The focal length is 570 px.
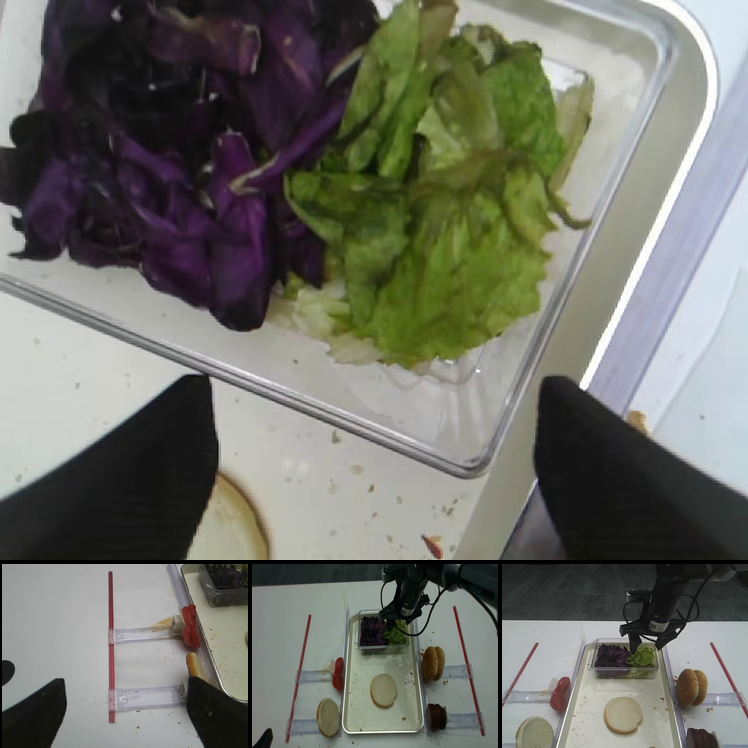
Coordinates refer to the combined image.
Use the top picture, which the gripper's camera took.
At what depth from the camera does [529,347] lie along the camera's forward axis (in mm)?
214

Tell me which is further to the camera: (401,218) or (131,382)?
(131,382)

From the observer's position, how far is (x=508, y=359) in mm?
216

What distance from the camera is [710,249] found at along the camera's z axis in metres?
0.20

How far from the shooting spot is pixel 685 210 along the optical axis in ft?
0.66

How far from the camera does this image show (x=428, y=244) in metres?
0.16

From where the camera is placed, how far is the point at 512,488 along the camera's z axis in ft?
0.71

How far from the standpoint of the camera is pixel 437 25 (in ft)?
0.56

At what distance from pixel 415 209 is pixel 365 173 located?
0.075ft

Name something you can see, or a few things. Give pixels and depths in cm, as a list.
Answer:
- purple cabbage (176, 152): 18.7 cm
- lettuce (444, 234): 15.7 cm

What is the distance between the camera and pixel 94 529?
0.07 metres

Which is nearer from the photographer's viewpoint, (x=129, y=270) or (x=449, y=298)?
(x=449, y=298)

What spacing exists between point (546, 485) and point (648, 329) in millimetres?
117

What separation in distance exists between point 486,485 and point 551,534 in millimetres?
31

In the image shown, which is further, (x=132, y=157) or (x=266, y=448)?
(x=266, y=448)

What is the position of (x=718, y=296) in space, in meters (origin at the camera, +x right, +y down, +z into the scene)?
(0.121, 0.012, 0.204)

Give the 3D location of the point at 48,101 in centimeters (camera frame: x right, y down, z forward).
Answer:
(-10.2, -5.0, 17.9)

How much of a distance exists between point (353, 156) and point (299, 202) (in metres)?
0.02
